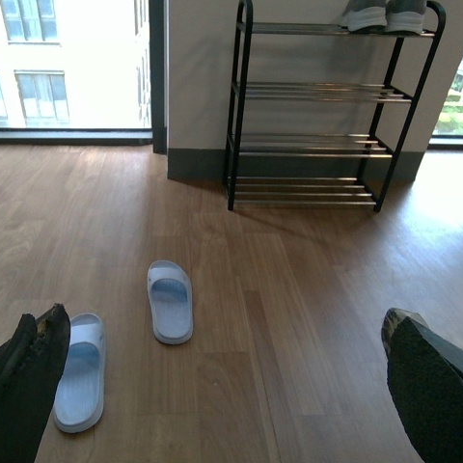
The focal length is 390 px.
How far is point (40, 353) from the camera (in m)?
0.08
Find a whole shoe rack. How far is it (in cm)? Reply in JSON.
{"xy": [263, 190], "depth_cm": 128.5}
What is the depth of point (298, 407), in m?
0.63
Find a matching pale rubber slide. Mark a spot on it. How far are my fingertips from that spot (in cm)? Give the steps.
Where the fingertips would meet: pixel (221, 317), depth ≈ 10.2 cm
Matching pale rubber slide: pixel (170, 288), depth ≈ 82.6 cm
Ahead = object depth - fingertip depth = 82.6 - 10.2 = 72.4 cm
Right of the fingertips ≈ -4.6 cm
Down from the fingertips ≈ 9.1 cm
Distance = sqrt(ahead^2 + right^2 + down^2) = sqrt(72.4^2 + (-4.6)^2 + 9.1^2) = 73.1 cm
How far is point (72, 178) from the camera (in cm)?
139.3
